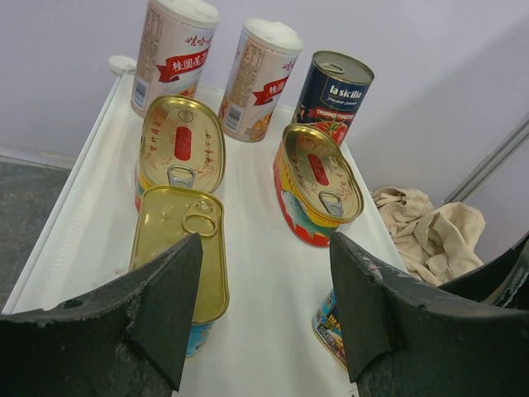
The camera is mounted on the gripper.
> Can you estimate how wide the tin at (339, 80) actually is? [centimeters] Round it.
Around 7 centimeters, I'd say.
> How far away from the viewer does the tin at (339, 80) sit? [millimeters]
I'd say 344 millimeters.
